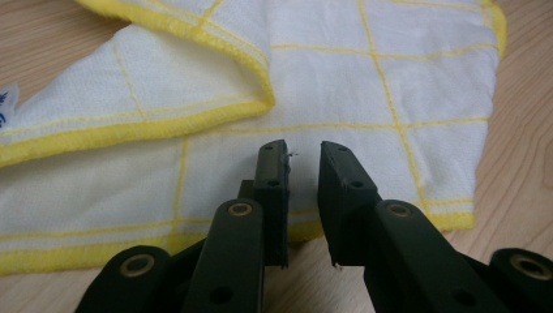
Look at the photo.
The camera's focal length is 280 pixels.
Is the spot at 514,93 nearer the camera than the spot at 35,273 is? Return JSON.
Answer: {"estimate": false}
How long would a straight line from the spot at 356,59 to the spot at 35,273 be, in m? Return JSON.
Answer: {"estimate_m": 0.156}
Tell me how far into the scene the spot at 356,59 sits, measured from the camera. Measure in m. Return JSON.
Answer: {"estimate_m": 0.145}
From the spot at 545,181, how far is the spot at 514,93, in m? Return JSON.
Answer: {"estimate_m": 0.052}
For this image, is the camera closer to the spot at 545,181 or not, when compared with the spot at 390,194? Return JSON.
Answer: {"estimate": false}
